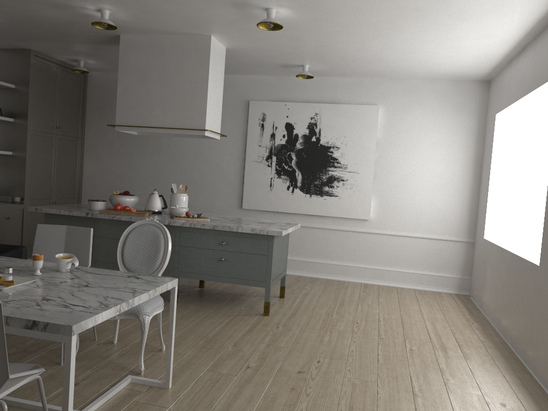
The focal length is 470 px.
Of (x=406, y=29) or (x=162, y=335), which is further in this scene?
(x=406, y=29)

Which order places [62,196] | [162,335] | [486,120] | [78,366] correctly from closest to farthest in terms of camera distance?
[78,366], [162,335], [486,120], [62,196]

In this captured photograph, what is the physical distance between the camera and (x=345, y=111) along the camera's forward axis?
5.52 meters

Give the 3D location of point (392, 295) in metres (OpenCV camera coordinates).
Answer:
(1.25, 0.95, 5.03)

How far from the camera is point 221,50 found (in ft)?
14.8

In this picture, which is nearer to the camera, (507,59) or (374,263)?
(507,59)

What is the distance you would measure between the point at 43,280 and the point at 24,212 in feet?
11.8

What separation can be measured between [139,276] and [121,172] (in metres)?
4.07

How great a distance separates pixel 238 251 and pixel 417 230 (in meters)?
2.43

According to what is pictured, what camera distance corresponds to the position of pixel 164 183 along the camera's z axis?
610 cm

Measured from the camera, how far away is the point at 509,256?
12.7 ft

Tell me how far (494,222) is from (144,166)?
419 cm

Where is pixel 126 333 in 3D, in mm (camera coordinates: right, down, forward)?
(-1019, 883, 3268)

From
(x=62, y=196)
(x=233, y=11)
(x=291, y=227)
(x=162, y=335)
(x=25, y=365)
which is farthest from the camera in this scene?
(x=62, y=196)

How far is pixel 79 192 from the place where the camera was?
6320 millimetres

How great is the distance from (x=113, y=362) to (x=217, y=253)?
1.40 metres

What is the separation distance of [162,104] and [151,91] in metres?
0.16

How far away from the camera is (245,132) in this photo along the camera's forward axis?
583 cm

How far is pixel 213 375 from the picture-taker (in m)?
2.68

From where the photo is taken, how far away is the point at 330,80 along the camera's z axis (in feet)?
18.3

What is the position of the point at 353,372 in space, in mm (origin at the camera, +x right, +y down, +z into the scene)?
(482, 1014, 2877)

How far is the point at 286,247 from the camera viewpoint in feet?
14.7

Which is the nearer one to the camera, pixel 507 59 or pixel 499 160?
pixel 507 59
